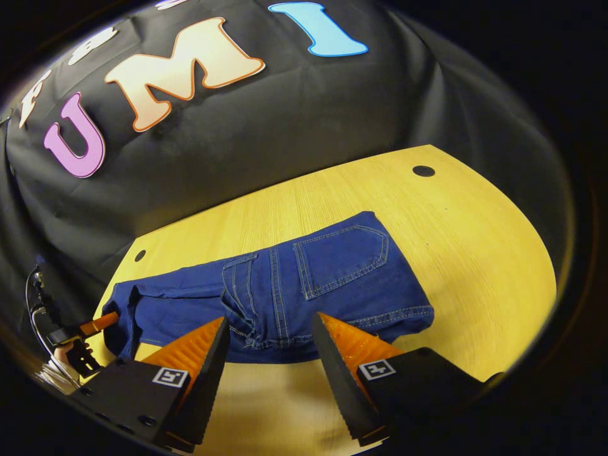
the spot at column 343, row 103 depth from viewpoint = 404 millimetres
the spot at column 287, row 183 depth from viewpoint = 554 millimetres
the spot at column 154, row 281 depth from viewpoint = 341 millimetres
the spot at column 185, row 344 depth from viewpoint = 85 millimetres
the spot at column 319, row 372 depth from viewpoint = 184 millimetres
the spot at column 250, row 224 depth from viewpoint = 456 millimetres
